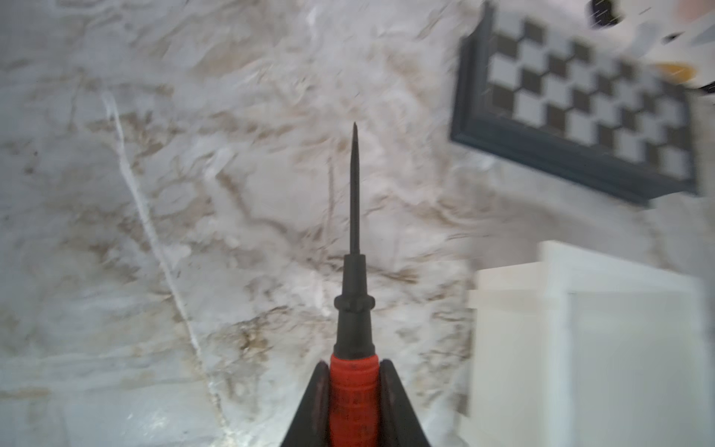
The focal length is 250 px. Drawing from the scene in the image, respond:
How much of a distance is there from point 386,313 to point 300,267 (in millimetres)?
76

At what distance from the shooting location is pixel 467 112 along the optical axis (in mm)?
226

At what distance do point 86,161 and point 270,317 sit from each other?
170 mm

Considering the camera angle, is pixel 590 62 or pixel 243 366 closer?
pixel 243 366

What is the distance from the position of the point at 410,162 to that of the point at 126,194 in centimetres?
22.6

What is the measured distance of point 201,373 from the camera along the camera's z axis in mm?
170

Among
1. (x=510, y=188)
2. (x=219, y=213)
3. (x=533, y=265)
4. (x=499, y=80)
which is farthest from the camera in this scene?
(x=510, y=188)

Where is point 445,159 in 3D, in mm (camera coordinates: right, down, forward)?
(88, -65, 239)

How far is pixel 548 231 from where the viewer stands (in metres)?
0.24

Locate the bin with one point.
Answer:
[510,348]

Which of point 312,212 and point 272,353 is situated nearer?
point 272,353

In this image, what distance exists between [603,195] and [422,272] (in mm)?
227

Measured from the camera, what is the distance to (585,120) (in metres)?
0.23

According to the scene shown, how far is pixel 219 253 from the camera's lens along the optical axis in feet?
0.61

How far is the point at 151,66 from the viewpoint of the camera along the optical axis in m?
0.20

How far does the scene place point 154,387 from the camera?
16.4cm

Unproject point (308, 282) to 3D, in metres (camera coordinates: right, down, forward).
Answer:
(-0.035, 0.037, 0.194)

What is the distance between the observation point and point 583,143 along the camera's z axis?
0.23 m
